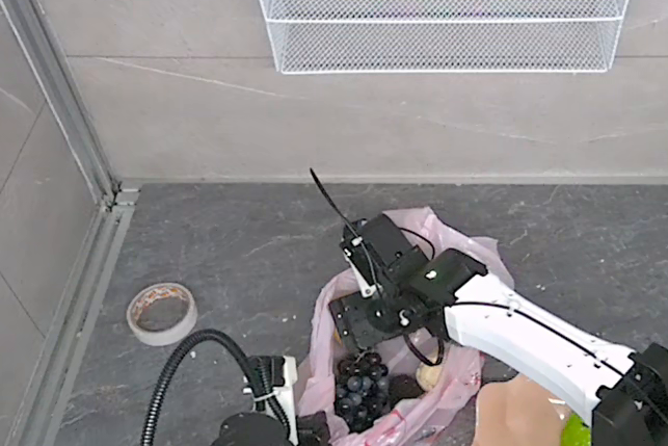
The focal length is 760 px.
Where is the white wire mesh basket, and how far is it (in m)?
(331, 12), 0.956 m
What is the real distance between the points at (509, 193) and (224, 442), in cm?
69.8
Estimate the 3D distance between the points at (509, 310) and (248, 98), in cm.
62.8
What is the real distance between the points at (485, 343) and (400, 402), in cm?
18.0
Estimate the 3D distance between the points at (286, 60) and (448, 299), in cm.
43.4
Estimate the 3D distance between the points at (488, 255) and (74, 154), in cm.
70.4
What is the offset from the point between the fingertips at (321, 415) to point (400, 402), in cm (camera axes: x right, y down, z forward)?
9.0, -1.6, -1.1
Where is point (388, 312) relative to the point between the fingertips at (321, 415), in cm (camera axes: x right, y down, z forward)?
7.7, -11.9, -3.2
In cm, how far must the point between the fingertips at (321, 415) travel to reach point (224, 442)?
22.9
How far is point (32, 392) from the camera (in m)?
1.052
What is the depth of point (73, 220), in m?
1.171
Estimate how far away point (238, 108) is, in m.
1.147
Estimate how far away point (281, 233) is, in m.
1.167
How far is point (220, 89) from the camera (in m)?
1.124
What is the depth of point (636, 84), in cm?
112.7
